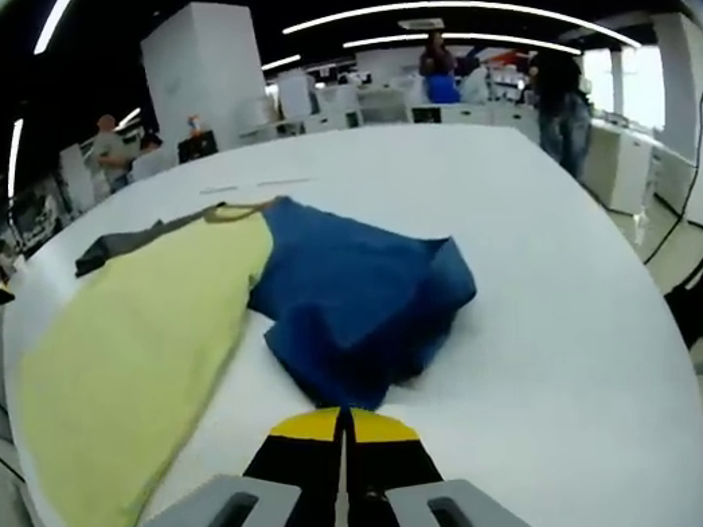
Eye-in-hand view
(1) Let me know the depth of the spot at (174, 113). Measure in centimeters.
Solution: 243.4
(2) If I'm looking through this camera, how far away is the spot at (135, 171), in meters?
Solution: 1.539
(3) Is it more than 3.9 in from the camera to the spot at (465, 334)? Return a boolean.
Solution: True
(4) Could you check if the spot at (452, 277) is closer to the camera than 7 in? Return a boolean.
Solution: True
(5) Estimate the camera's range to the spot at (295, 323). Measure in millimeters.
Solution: 164
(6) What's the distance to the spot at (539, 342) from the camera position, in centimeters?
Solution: 13.5
